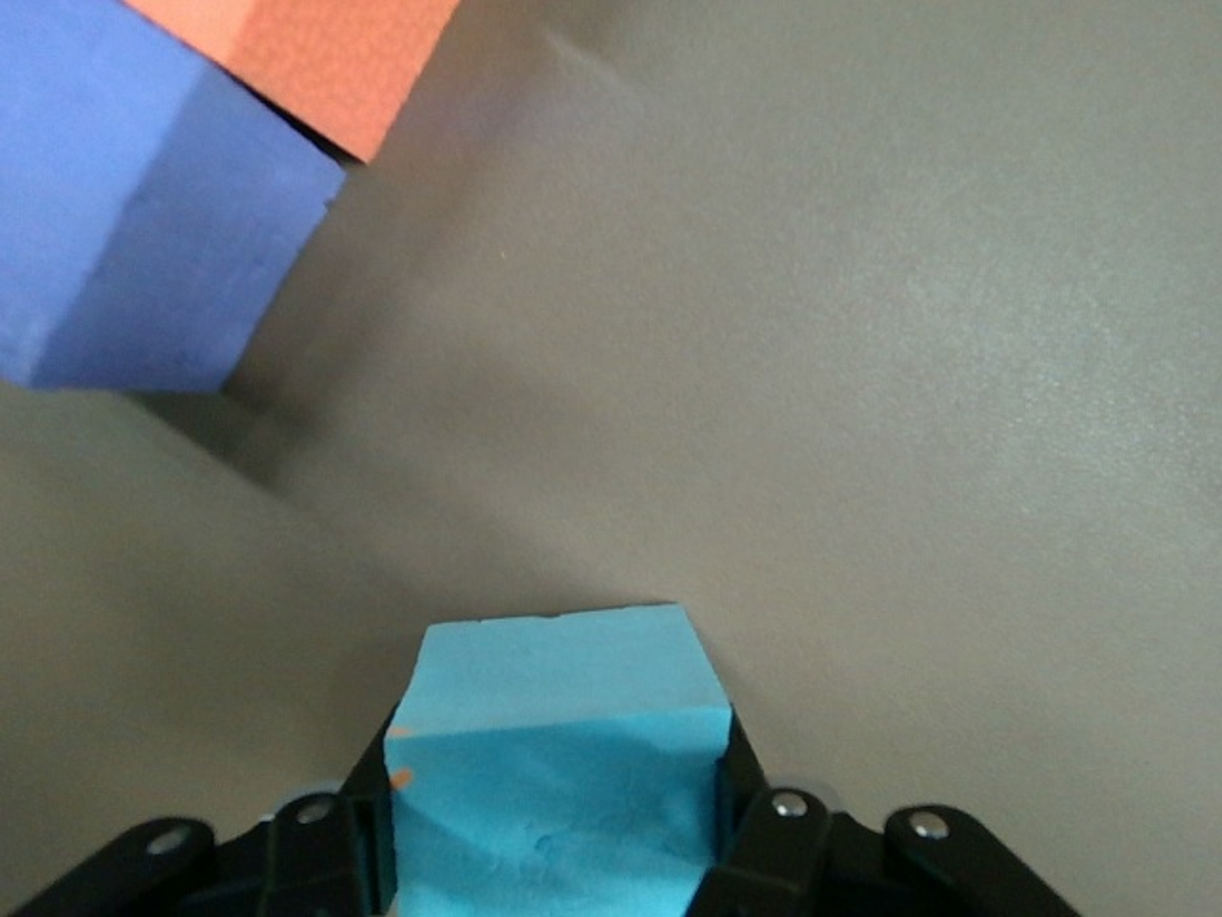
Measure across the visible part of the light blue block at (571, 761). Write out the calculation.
True size ~ 5.5 cm
Edges: (386, 761), (715, 761)
Apparent size = 715 - 386 = 329 px
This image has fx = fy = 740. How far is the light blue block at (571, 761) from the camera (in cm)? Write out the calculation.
Depth = focal length * true size / apparent size = 740 * 5.5 / 329 = 12.4 cm
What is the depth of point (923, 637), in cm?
17.5
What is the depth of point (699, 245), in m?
0.166
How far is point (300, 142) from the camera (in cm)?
14.6
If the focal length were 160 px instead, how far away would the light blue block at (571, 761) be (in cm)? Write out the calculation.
Depth = focal length * true size / apparent size = 160 * 5.5 / 329 = 2.7 cm
